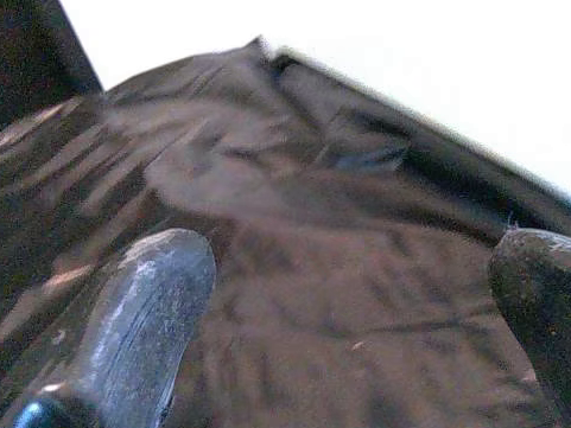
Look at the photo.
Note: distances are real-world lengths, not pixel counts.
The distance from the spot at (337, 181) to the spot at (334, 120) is 3.7 inches.
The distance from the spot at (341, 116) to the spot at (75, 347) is 13.9 inches.
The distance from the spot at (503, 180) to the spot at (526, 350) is 7.5 inches.
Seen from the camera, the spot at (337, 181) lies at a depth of 12.5 inches.
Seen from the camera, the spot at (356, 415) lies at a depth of 7.2 inches.
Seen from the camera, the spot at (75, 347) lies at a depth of 2.4 inches.
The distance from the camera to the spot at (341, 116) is 15.5 inches.
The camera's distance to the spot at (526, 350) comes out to 3.4 inches.
